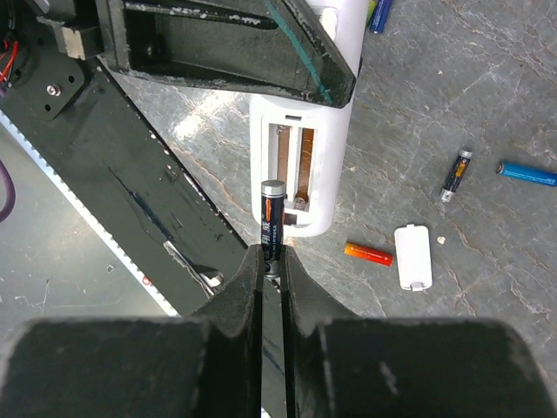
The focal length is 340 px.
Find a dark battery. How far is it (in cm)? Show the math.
Position in the image: (463, 160)
Edge pixels: (443, 201), (467, 150)
Size in pixels = √((467 − 443)² + (201 − 150)²) = 56 px
Physical size ≈ 4.3 cm
Depth = focal length × physical size / size in pixels = 340 × 4.3 / 56 = 26.1 cm
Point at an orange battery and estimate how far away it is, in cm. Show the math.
Position in the image: (354, 250)
Edge pixels: (344, 247), (392, 260)
Size in pixels = √((392 − 344)² + (260 − 247)²) = 50 px
Physical size ≈ 4.3 cm
Depth = focal length × physical size / size in pixels = 340 × 4.3 / 50 = 29.2 cm
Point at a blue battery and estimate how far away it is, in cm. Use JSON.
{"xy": [507, 169], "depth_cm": 25.6}
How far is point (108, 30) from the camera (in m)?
0.113
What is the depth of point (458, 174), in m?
0.264
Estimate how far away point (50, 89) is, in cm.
31.0
